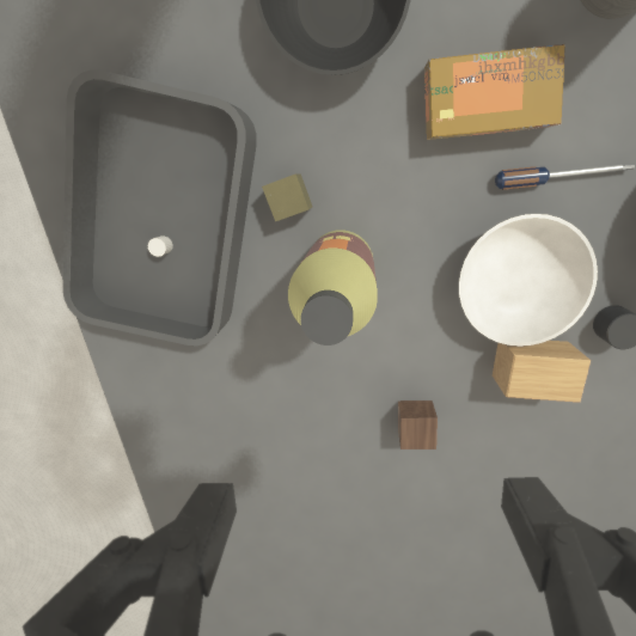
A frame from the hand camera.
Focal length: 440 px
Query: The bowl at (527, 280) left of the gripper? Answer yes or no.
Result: No.
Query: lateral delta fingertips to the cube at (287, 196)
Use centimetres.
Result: Left: 5.8 cm.
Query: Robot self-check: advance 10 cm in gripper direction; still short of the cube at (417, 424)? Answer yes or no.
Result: Yes.
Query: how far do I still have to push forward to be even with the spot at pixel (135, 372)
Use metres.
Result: 0.300 m.
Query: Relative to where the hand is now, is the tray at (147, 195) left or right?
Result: Left.
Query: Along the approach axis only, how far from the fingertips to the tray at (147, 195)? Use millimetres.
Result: 298 mm.
